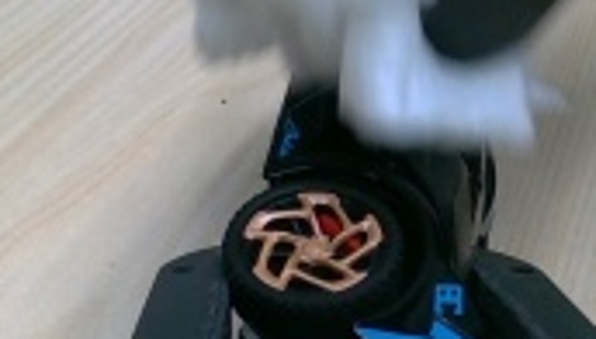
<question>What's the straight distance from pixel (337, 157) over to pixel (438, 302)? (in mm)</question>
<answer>I'd say 22 mm.</answer>
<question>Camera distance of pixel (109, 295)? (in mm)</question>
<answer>It's roughly 166 mm from the lens.</answer>
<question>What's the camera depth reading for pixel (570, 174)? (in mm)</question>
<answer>Somewhere near 200 mm.</answer>
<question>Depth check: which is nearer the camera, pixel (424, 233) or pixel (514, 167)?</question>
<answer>Pixel (424, 233), I think.</answer>
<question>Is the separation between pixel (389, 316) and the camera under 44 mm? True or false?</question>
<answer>False.</answer>
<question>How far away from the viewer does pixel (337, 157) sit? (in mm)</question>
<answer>Maybe 93 mm.</answer>
